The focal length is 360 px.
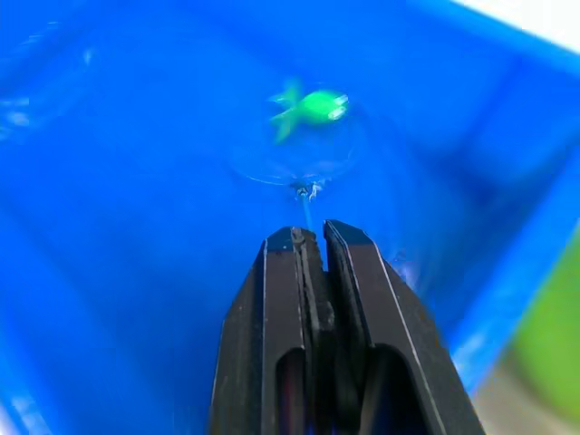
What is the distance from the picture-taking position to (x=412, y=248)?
15.4 cm

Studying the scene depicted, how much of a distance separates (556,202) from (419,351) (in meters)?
0.08

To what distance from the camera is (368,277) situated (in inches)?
2.60

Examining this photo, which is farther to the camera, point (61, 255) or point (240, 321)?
point (61, 255)

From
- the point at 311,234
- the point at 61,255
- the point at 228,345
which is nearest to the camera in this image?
the point at 228,345

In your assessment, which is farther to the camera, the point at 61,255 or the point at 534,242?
the point at 61,255

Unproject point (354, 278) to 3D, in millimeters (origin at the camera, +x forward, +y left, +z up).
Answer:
(66, -12, -12)

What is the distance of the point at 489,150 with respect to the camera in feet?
0.51

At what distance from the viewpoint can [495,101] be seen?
142 mm

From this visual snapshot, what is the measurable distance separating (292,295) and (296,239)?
0.02 meters

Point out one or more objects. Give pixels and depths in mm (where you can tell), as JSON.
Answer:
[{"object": "green fish", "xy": [312, 106], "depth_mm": 180}, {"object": "net", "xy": [304, 189]}]

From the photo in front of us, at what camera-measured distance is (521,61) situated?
128 millimetres

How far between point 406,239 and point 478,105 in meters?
0.06

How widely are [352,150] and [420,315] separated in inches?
5.03

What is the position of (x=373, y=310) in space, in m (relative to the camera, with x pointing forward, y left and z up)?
(0.060, -0.014, -0.016)

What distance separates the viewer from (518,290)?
0.297 feet

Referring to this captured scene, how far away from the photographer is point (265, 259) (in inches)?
2.82

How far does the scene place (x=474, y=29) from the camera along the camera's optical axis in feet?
0.43
